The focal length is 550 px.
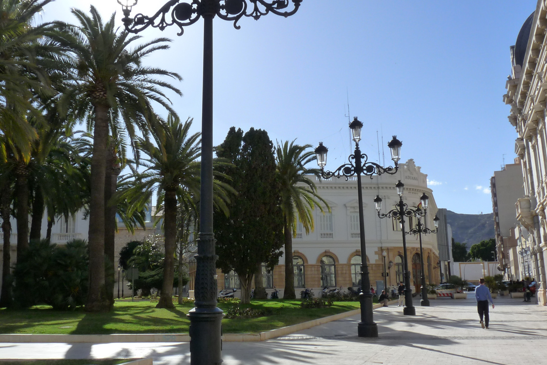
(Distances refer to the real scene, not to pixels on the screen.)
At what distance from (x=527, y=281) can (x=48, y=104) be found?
1446 inches

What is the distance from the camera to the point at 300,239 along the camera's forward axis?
2403 inches

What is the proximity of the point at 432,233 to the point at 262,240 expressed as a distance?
1891 inches

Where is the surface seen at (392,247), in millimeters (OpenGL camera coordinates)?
(12940, -7139, -60825)

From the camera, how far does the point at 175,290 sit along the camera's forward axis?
207 ft

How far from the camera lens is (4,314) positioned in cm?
2246

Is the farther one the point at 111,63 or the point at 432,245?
the point at 432,245

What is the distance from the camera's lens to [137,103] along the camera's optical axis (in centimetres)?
2339

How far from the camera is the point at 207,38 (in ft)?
23.8

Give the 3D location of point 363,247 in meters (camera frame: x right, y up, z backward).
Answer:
(2.88, -2.08, -17.78)

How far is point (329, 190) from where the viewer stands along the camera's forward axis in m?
63.2

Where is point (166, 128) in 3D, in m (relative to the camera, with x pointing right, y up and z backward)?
(-4.88, 2.46, -24.84)

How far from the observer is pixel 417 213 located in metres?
28.4

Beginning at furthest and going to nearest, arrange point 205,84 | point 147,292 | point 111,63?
point 147,292
point 111,63
point 205,84

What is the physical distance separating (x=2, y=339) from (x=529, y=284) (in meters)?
38.4

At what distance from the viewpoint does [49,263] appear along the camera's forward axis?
2554 cm

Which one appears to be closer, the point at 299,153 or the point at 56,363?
the point at 56,363

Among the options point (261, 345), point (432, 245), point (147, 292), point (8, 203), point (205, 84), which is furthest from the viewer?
point (432, 245)

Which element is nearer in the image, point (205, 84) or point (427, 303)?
point (205, 84)

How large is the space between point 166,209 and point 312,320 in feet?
33.4

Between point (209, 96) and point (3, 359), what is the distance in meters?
7.39

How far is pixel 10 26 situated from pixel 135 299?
30036 millimetres

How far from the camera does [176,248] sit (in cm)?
4267
